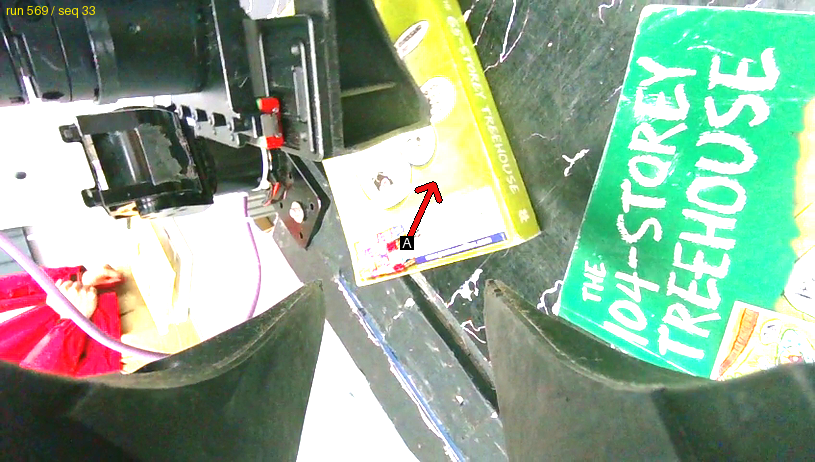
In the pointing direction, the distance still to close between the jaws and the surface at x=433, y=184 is 3.4 in.
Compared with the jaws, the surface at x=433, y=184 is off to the right.
